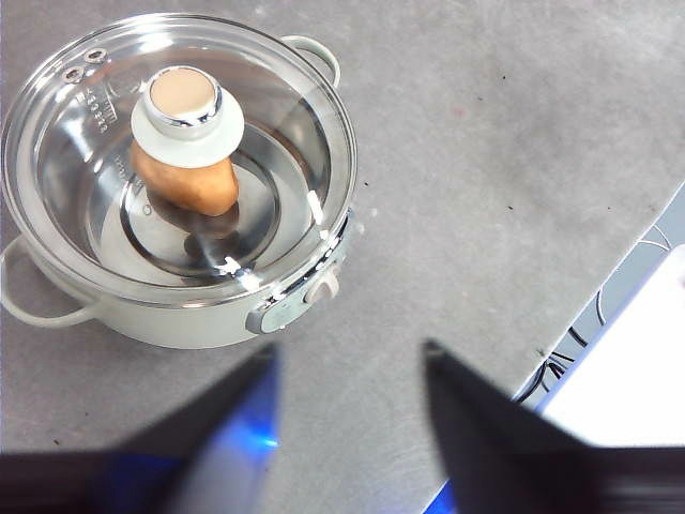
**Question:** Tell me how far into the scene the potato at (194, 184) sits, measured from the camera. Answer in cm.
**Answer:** 36.2 cm

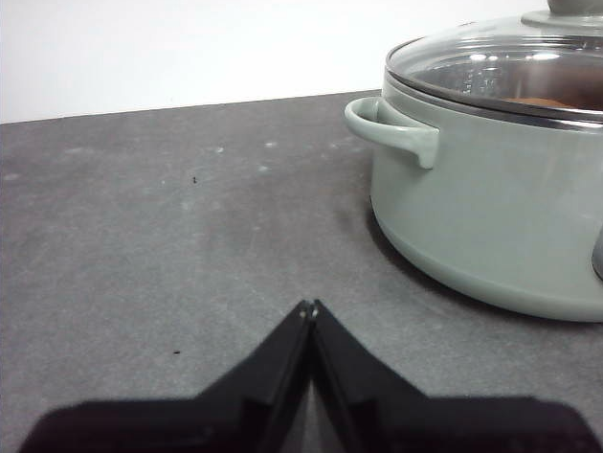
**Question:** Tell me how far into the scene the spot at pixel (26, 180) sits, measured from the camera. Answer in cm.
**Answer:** 50.4 cm

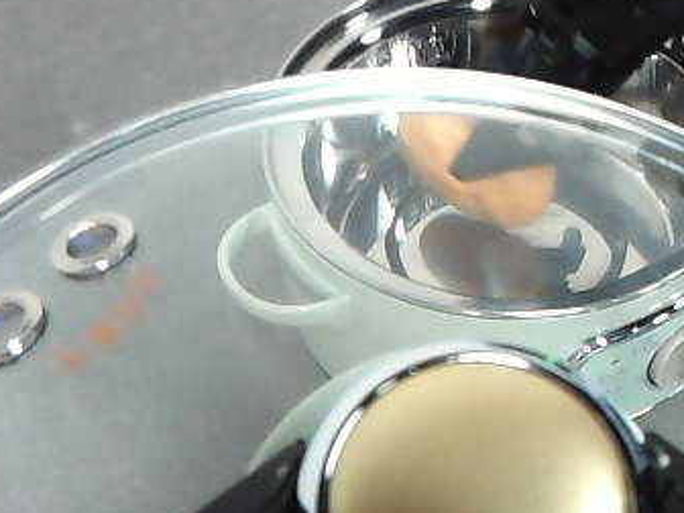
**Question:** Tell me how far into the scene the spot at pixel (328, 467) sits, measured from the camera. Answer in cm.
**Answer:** 11.2 cm

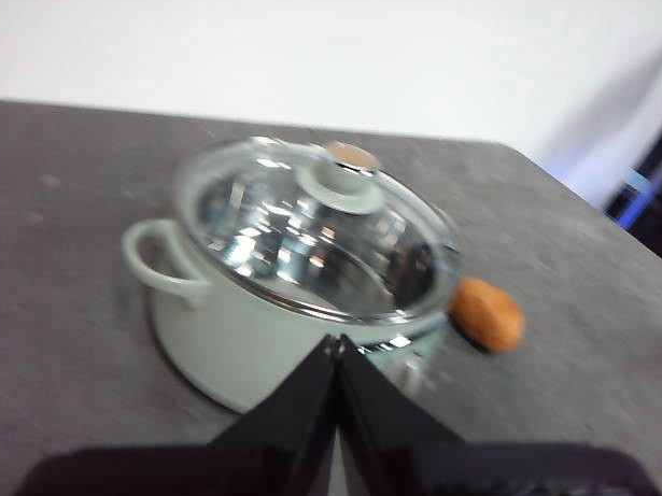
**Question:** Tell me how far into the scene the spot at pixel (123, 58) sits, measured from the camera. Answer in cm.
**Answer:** 70.6 cm

